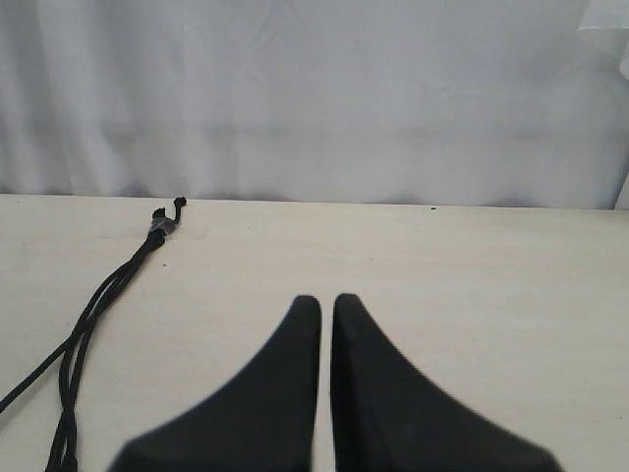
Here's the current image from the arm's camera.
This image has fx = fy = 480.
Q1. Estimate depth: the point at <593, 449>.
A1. 35.9 centimeters

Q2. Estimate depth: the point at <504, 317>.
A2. 50.1 centimeters

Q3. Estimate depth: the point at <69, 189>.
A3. 76.9 centimeters

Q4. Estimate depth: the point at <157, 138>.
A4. 72.3 centimeters

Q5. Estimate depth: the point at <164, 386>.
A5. 40.9 centimeters

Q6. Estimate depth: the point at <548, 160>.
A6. 71.7 centimeters

